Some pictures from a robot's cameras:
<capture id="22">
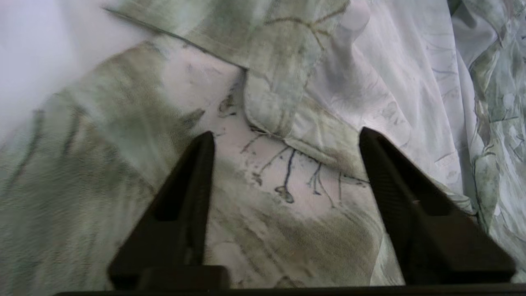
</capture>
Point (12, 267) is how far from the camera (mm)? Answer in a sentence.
From the lens, point (12, 267) is about 92 millimetres away.
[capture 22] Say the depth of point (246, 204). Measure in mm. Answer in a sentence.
Point (246, 204) sits 126 millimetres from the camera.
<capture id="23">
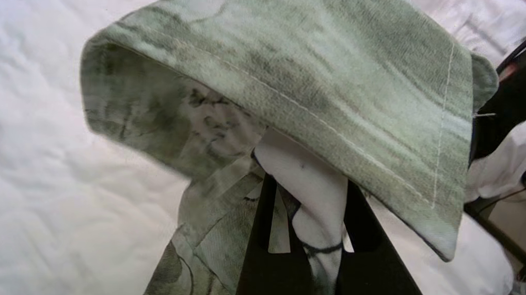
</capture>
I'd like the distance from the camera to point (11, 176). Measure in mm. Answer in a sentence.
Point (11, 176) is at a depth of 436 millimetres.
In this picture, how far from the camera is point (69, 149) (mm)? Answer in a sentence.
Point (69, 149) sits 483 millimetres from the camera.
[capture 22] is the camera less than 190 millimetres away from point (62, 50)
Yes.
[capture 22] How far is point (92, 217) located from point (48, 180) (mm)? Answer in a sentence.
The Euclidean distance from point (92, 217) to point (48, 180) measures 22 millimetres.
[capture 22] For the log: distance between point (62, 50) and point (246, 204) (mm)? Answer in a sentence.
Going straight from point (62, 50) to point (246, 204) covers 109 millimetres.
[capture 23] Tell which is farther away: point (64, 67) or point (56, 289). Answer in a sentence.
Of point (64, 67) and point (56, 289), the more distant from the viewpoint is point (64, 67).
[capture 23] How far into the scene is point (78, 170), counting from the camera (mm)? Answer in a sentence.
Measured from the camera, point (78, 170) is 468 millimetres away.
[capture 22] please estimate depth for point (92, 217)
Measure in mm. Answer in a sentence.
The depth at point (92, 217) is 103 millimetres.
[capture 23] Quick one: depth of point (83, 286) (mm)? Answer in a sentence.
The estimated depth of point (83, 286) from the camera is 372 millimetres.
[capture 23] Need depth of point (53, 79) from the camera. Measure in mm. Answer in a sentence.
The distance between the lens and point (53, 79) is 563 millimetres.
